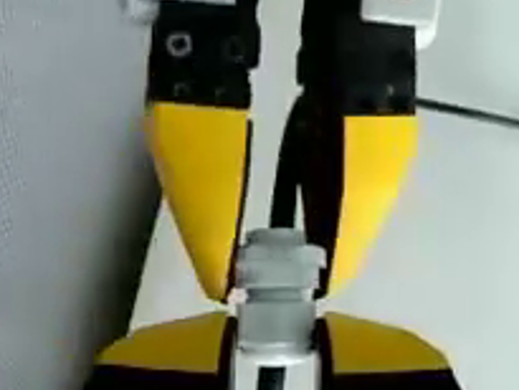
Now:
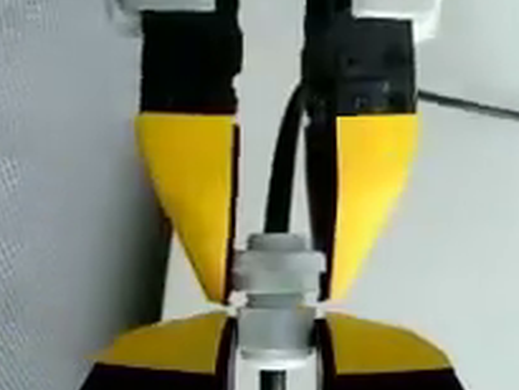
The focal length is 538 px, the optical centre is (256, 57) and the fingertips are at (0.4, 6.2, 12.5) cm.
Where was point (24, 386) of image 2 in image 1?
[7, 368]
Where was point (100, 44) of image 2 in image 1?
[107, 26]
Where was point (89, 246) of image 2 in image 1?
[78, 227]
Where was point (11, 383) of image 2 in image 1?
out of view
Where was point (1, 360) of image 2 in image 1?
out of view
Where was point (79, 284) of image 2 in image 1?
[67, 268]
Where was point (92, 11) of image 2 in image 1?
out of view
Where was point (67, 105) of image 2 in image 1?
[69, 84]
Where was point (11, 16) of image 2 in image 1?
out of view
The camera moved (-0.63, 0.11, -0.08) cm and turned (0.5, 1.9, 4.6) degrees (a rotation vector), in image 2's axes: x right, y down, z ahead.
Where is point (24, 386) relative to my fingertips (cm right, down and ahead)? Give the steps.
Same point in image 1: (7, 368)
Lens distortion: too large to triangulate
Depth ~ 21.1 cm
Right of the camera ~ -11.5 cm
Down from the camera ~ 16.2 cm
From the fingertips = (right, down, depth) - fingertips = (-11.5, 16.2, 21.1) - (0.4, 6.2, 12.5) = (-11.9, 10.0, 8.6) cm
Would the fingertips close on that exact spot? no
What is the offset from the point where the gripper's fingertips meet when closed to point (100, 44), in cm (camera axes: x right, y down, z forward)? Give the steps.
Same point in image 1: (107, 26)
Lens distortion: too large to triangulate
Depth ~ 30.2 cm
Right of the camera ~ -9.1 cm
Down from the camera ~ -0.8 cm
From the fingertips = (right, down, depth) - fingertips = (-9.1, -0.8, 30.2) - (0.4, 6.2, 12.5) = (-9.5, -7.0, 17.7) cm
Would the fingertips close on that exact spot? no
